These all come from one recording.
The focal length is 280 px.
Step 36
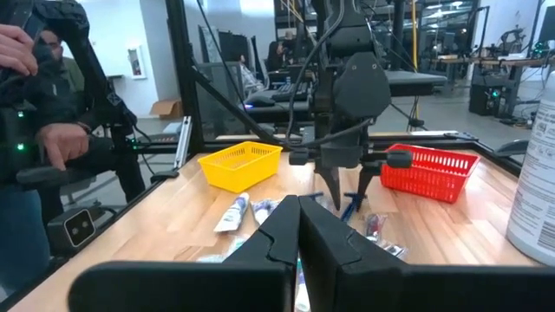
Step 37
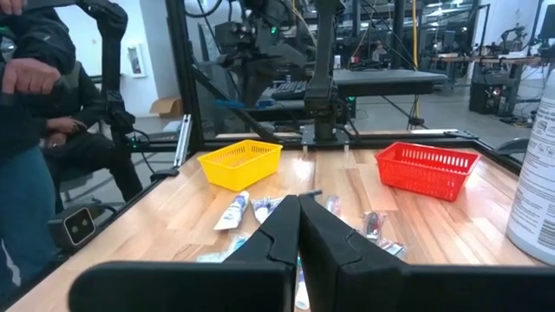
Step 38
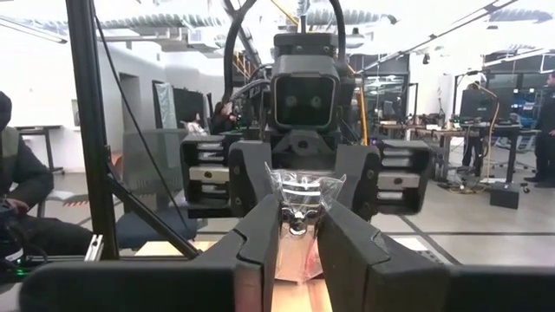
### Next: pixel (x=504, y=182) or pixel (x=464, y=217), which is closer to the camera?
pixel (x=464, y=217)

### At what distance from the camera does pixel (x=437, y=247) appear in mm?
~2619 mm

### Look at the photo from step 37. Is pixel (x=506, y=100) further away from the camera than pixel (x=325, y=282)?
yes

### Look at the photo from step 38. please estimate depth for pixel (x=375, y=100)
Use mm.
~5321 mm

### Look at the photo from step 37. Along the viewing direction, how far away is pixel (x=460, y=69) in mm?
~4437 mm

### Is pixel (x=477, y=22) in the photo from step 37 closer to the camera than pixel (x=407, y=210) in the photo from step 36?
no

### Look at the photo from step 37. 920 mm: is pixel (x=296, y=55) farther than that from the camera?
no

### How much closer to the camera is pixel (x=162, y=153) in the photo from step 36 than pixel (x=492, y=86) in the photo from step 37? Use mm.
3167 mm

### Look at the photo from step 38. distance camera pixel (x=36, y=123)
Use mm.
~4758 mm

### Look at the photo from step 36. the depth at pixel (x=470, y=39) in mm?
~3843 mm

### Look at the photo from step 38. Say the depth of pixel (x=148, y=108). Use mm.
~5261 mm

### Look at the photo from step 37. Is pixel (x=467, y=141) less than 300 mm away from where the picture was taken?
no

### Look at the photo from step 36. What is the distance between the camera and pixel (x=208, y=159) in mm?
~594 mm

